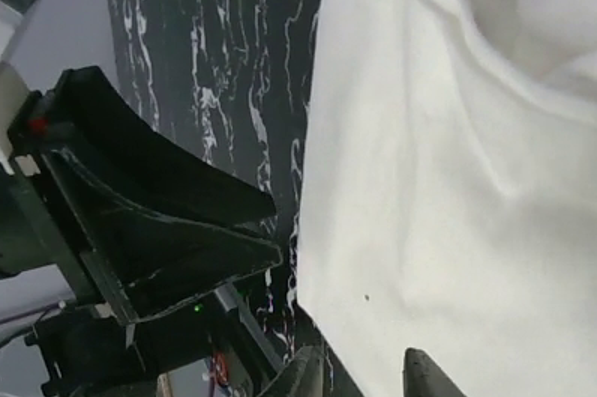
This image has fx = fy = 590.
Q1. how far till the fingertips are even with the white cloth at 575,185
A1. 0.044 meters

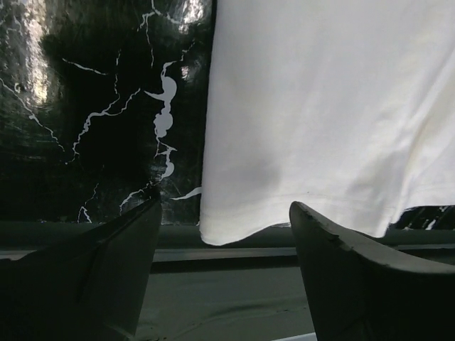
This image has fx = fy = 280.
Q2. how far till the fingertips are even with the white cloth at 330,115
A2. 0.041 meters

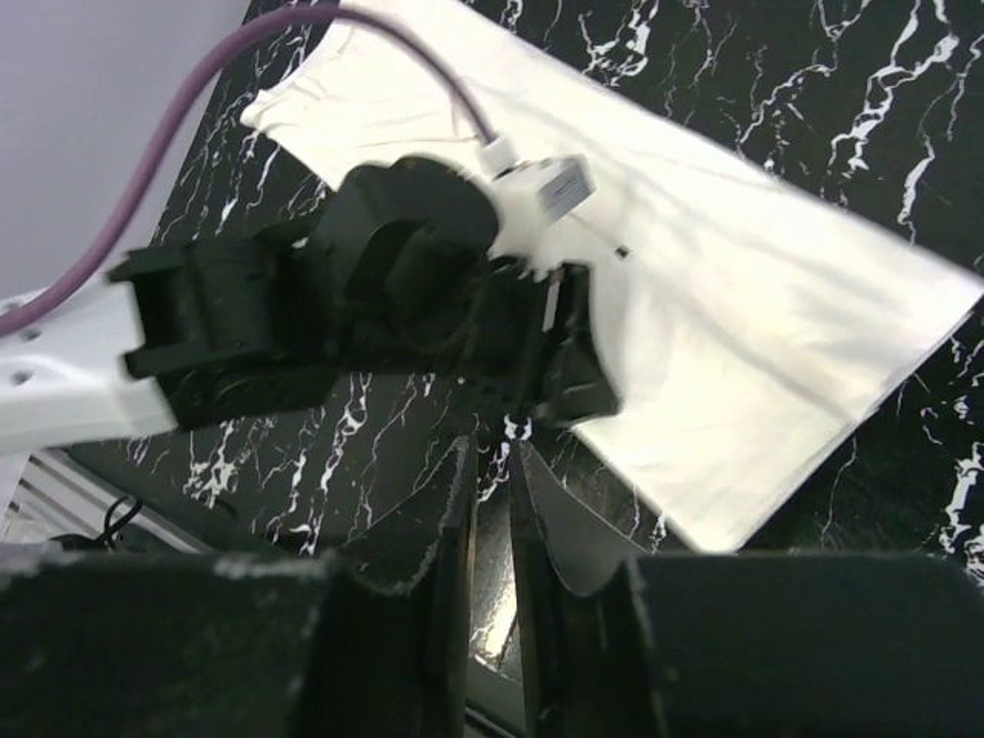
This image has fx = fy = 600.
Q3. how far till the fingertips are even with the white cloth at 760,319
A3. 0.217 meters

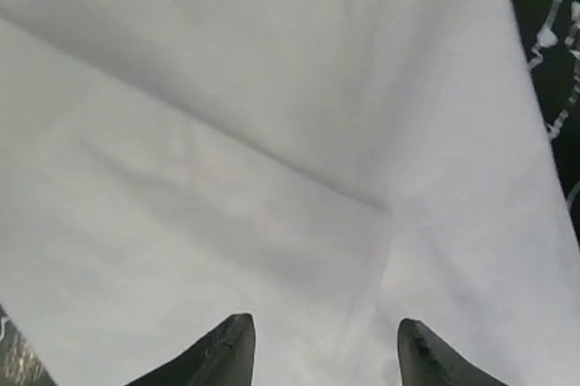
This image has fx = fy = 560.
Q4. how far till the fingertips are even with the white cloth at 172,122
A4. 0.092 meters

